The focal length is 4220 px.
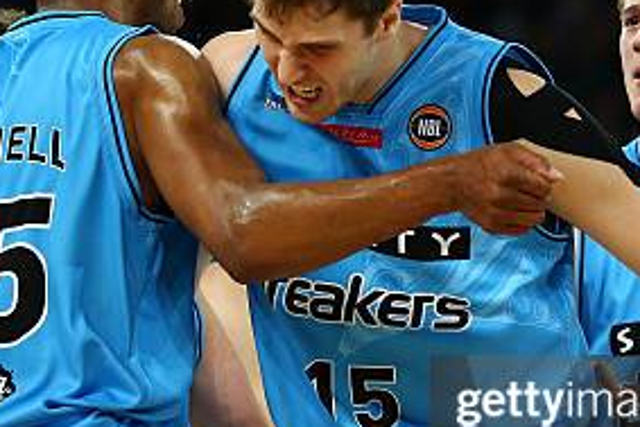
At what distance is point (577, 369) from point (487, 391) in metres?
0.31

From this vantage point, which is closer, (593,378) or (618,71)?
(593,378)

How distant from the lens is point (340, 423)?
8.25 m

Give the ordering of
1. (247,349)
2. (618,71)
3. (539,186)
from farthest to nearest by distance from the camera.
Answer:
(618,71)
(247,349)
(539,186)

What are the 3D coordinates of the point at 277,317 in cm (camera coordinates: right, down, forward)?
(-9, 21, 837)

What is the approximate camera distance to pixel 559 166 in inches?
303

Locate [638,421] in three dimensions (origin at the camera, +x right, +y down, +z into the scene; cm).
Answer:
(72, 47, 956)

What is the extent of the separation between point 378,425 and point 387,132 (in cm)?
57

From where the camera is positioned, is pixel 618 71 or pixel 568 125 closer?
pixel 568 125

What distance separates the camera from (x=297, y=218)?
7.55 meters

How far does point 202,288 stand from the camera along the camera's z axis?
9.90m

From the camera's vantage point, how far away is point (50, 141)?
26.0 ft

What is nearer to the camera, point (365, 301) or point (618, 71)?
point (365, 301)

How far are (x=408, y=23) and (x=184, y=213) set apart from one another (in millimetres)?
928

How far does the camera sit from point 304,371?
27.3ft

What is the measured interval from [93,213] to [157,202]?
162 millimetres

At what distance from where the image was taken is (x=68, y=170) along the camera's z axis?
25.8ft

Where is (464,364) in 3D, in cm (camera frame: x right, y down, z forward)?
(28, 29, 813)

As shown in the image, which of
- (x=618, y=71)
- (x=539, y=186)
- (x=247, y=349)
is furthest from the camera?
(x=618, y=71)

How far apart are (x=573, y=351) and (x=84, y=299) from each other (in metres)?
1.04

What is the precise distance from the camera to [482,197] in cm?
735

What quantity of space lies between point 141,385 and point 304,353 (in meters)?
0.49

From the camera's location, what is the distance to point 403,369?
26.7 ft
